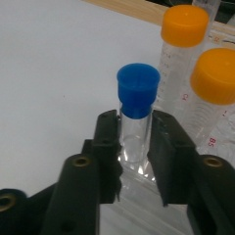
Of the two, pixel column 186, row 60 and the blue-capped tube located at column 136, row 118, the farther is pixel column 186, row 60.
Between pixel column 63, row 51 and pixel column 184, row 182, the one lying at greater depth is pixel column 63, row 51.
Relative to the camera, pixel column 203, row 28 sits at a depth of 10 centimetres.
In camera coordinates, pixel column 39, row 59 has a depth of 27 centimetres.
Between pixel column 138, row 45 and pixel column 215, row 98, the nearer to the camera turns out to be pixel column 215, row 98.
The estimated distance from pixel column 184, row 182 to the blue-capped tube located at column 136, row 118 is 3 centimetres.
The direct distance between pixel column 203, row 28 and pixel column 39, row 59 works out to 22 centimetres.
